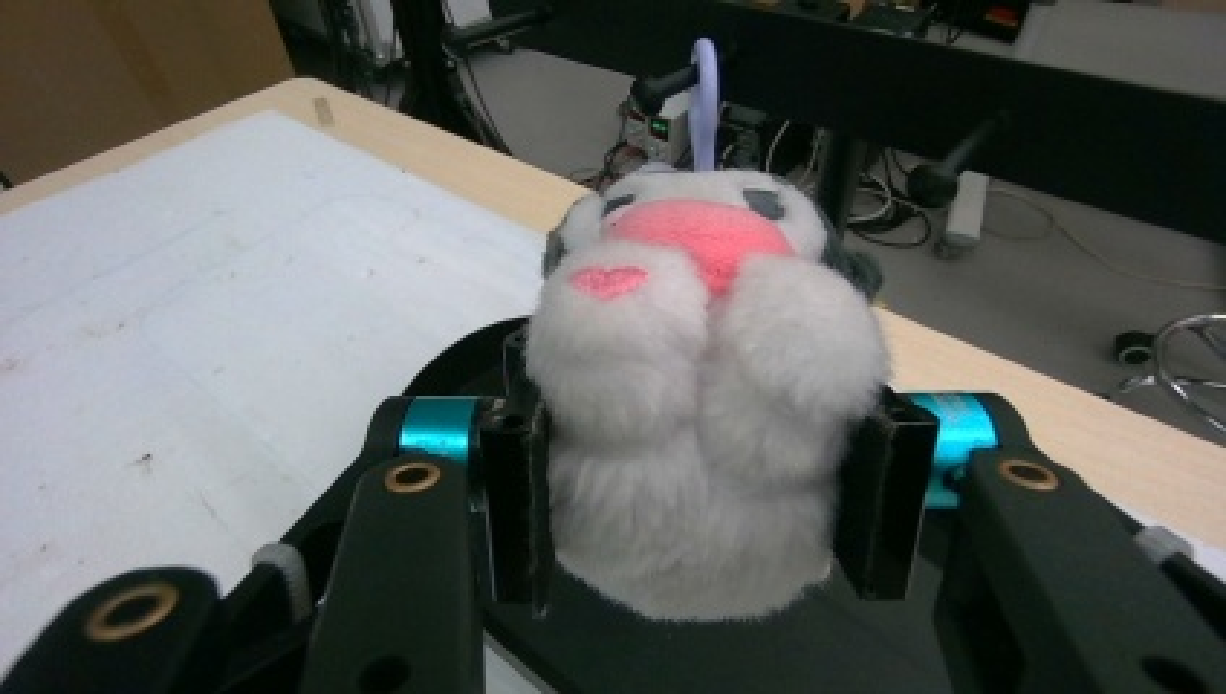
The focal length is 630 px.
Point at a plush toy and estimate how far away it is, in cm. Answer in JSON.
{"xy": [709, 365], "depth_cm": 8.0}
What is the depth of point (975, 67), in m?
0.133
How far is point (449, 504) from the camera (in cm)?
6.3
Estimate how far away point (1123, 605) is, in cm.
5.1
